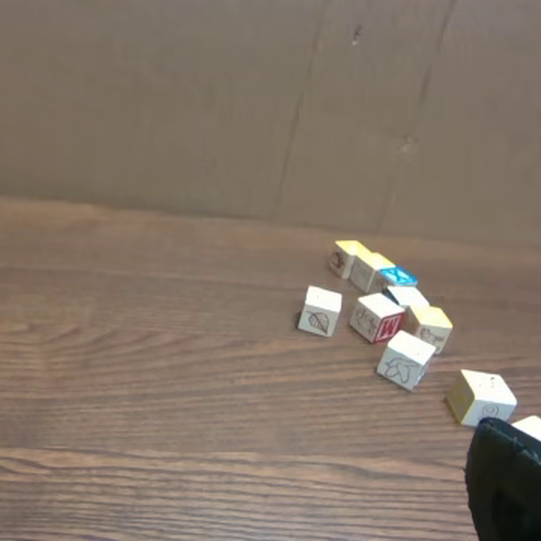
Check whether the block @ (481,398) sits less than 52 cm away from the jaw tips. yes
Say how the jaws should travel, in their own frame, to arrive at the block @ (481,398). 19.5 cm to the right / 15.8 cm down / 19.6 cm forward
